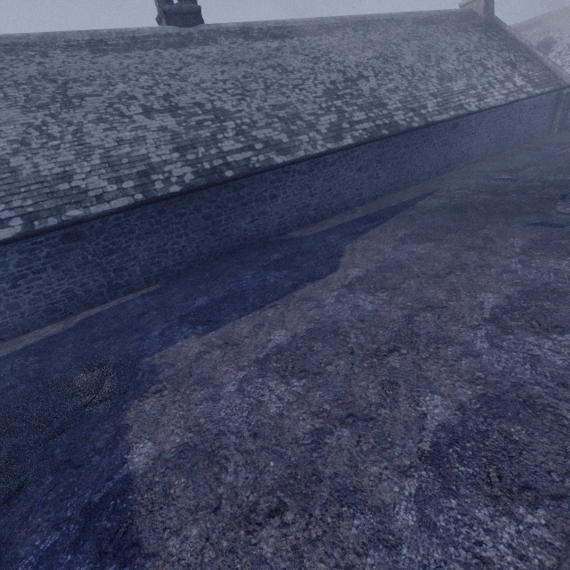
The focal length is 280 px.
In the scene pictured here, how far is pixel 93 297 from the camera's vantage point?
9.62 meters

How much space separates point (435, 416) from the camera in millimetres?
4207

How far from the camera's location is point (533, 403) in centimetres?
409

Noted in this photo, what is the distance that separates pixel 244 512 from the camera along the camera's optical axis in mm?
3600

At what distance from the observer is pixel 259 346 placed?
635 cm

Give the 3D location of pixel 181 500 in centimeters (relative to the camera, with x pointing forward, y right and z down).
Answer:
(387, -141, 292)

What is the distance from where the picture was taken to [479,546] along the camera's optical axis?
2936 mm

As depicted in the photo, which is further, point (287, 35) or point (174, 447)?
point (287, 35)

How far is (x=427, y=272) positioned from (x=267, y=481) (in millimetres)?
6356

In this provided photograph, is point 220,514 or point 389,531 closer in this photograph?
point 389,531

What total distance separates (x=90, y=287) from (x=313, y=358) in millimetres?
8092

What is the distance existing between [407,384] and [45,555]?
5.50m

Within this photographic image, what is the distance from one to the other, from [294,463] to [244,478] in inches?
28.3

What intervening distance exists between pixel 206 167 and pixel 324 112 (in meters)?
6.51

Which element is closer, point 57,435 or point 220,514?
point 220,514

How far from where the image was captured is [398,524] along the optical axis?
3.21 metres

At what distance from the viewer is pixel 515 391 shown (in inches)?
170

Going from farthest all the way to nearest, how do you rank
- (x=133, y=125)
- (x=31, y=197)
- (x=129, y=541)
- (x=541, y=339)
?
(x=133, y=125) → (x=31, y=197) → (x=541, y=339) → (x=129, y=541)

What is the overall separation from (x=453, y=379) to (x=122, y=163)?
36.8ft

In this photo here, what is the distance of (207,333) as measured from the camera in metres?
7.16

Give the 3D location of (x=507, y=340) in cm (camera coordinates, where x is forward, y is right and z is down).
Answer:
(517, 403, 101)

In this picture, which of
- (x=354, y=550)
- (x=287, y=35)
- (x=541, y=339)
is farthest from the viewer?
(x=287, y=35)

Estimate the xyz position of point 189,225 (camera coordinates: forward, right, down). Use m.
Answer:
(10.39, -3.49, -2.16)
